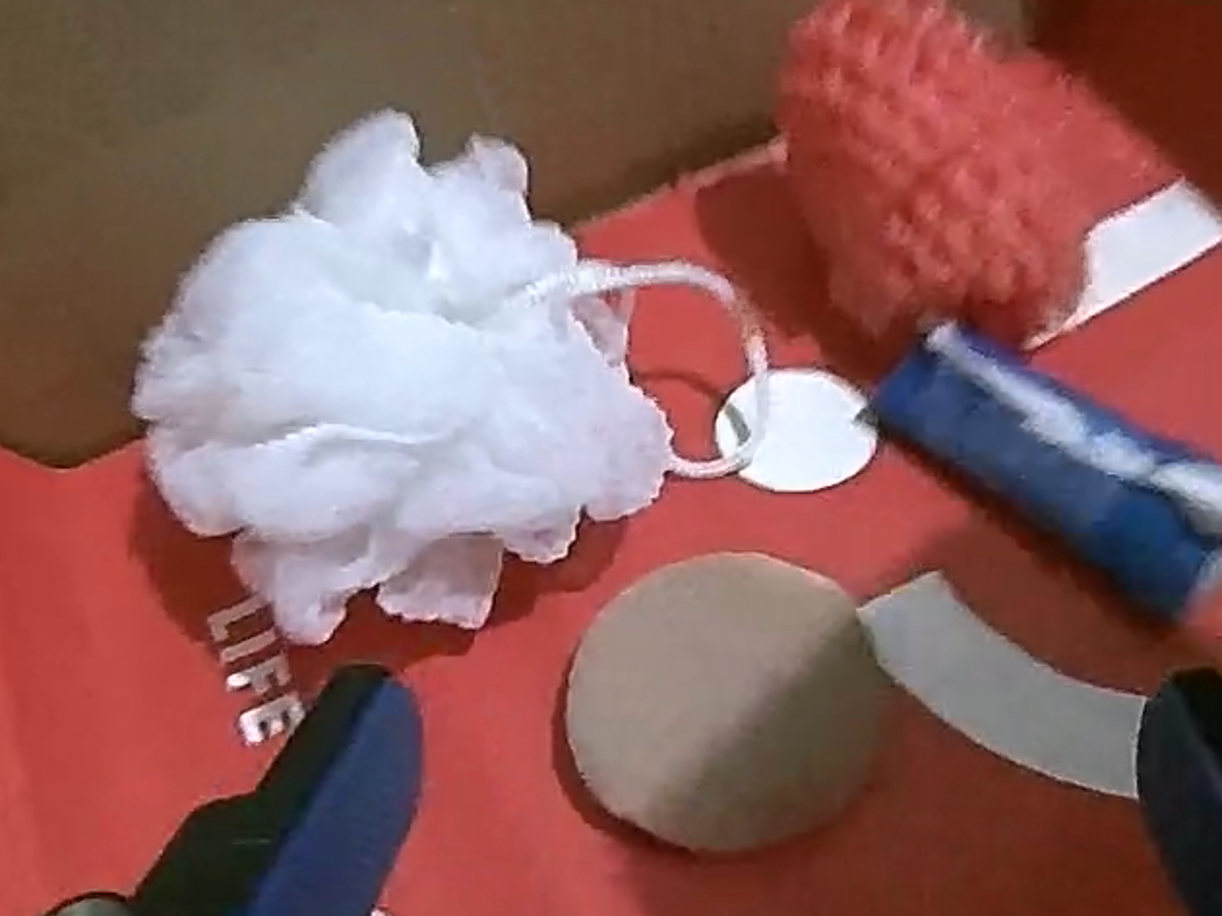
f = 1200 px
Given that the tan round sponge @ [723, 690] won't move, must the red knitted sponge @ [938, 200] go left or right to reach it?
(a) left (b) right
(a)
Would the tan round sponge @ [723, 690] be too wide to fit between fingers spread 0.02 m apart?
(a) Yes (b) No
(a)
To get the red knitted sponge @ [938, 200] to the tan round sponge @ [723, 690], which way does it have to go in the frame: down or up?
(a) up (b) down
(b)
